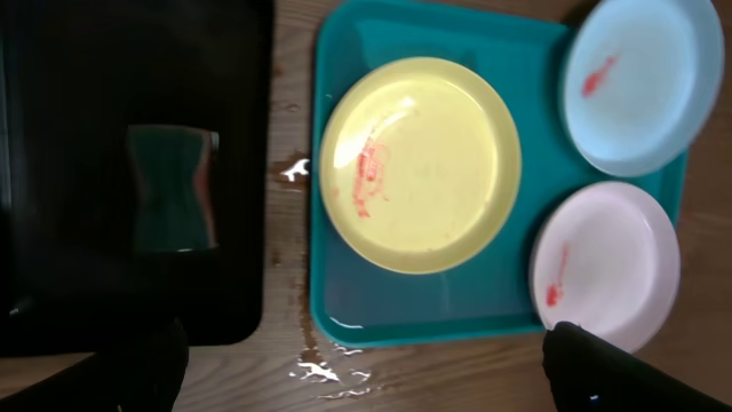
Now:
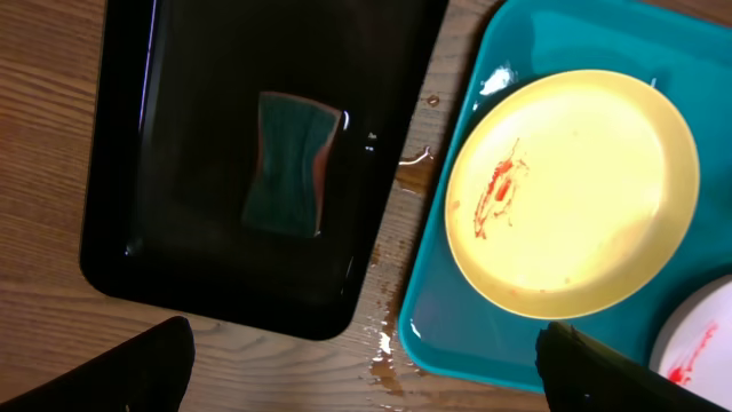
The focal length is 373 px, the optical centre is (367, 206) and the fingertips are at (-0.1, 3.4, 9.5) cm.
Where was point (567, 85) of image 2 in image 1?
[398, 73]
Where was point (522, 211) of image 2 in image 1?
[393, 186]
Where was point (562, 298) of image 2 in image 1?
[446, 251]
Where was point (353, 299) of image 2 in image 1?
[261, 297]
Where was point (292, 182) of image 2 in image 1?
[176, 202]
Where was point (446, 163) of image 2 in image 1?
[314, 157]
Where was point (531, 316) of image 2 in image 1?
[425, 272]
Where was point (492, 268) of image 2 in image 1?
[381, 240]
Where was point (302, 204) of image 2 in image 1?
[189, 220]
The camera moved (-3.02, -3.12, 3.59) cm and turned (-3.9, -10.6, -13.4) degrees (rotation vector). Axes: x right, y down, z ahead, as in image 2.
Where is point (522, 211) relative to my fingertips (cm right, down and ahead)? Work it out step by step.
Same point in image 1: (393, 186)
Lens distortion: small
Corrected for the turn = (393, 186) rotated by (3.9, 10.6, 13.4) degrees = (471, 175)
Shift in x = 471 − 522 = -51 px
Pixels from centre = 471 − 367 = 104 px
Depth = (focal length × move right − pixels from centre × move ahead) / shift = (373 × (-3.02) − 104 × 3.59) / (-51) = (-1126.46 − 373.36) / (-51) = -1499.82 / (-51) = 29.4 cm
Right of the camera = (x − centre x) × depth / focal length = (522 − 367) × 29.4 / 373 = 12.2 cm
Down from the camera = (y − centre y) × depth / focal length = (211 − 206) × 29.4 / 373 = 0.4 cm
From the fingertips = (right, down, depth) − fingertips = (12.2, 0.4, 29.4) − (-0.1, 3.4, 9.5) = (12.3, -3.0, 19.9) cm
Between the fingers? no
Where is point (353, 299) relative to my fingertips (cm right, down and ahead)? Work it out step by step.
Same point in image 1: (261, 297)
Lens distortion: small
Corrected for the turn = (261, 297) rotated by (3.9, 10.6, 13.4) degrees = (319, 250)
Shift in y = 250 − 299 = -49 px
Pixels from centre = 250 − 206 = 44 px
Depth = (focal length × move down − pixels from centre × move ahead) / shift = (373 × (-3.12) − 44 × 3.59) / (-49) = (-1163.76 − 157.96) / (-49) = -1321.72 / (-49) = 27.0 cm
Right of the camera = (x − centre x) × depth / focal length = (353 − 367) × 27.0 / 373 = -1.0 cm
Down from the camera = (y − centre y) × depth / focal length = (299 − 206) × 27.0 / 373 = 6.7 cm
From the fingertips = (right, down, depth) − fingertips = (-1.0, 6.7, 27.0) − (-0.1, 3.4, 9.5) = (-0.9, 3.3, 17.5) cm
Between the fingers? no
